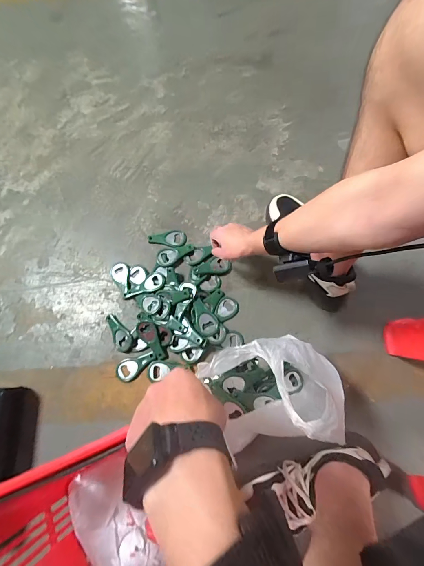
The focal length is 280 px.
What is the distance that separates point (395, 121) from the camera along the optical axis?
0.275 m

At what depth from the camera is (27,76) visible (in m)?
0.880

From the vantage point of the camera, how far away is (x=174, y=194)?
75.0 cm

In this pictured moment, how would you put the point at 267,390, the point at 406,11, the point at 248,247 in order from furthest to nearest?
the point at 267,390
the point at 248,247
the point at 406,11

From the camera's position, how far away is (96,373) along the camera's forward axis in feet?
2.069

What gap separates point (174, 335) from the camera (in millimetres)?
627

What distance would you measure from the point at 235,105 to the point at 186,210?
0.376m

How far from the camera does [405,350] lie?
1.865 ft

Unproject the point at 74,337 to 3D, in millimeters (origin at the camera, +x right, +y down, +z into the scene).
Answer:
(-316, 124, 656)

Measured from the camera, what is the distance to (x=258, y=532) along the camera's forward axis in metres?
0.154

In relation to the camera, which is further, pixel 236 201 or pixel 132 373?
pixel 236 201

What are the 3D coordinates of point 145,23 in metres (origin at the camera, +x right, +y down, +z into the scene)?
(-0.234, -0.907, 0.999)

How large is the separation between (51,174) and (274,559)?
36.07 inches

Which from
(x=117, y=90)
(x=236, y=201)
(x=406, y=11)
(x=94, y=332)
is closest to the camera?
(x=406, y=11)

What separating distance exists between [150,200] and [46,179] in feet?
0.992

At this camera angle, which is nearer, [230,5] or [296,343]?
[296,343]

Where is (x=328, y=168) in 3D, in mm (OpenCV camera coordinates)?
(312, -305, 760)

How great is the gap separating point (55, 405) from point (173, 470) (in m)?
0.555

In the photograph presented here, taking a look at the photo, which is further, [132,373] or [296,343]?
[132,373]

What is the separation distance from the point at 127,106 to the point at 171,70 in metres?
0.187

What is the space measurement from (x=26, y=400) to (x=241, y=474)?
0.465 metres

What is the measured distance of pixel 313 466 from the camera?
48.1cm

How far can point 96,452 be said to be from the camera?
357 millimetres
